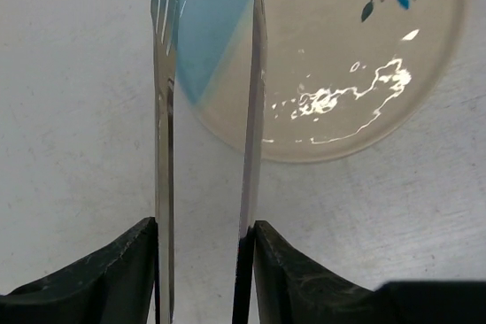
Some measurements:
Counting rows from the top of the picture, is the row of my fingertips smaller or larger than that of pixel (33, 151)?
Larger

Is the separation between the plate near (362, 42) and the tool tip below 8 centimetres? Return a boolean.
False

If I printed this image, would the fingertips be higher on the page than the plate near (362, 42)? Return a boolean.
False

